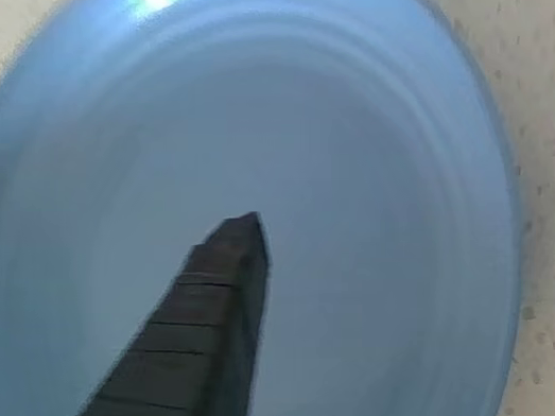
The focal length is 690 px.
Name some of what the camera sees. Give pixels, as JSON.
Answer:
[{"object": "blue plate", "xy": [333, 190]}]

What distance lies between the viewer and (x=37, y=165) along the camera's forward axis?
0.823 feet

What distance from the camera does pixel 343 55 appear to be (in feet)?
0.650

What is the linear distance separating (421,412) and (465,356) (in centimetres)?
1.9

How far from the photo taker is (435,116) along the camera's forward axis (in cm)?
17.5

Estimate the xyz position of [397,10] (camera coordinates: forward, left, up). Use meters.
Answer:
(0.181, -0.031, 0.051)

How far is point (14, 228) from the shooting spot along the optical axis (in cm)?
25.1

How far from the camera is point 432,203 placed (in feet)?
0.578

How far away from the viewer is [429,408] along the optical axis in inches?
6.56

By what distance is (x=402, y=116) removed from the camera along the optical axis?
18.3 cm

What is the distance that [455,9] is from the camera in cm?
18.5

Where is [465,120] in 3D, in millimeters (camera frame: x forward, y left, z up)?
(166, -46, 22)
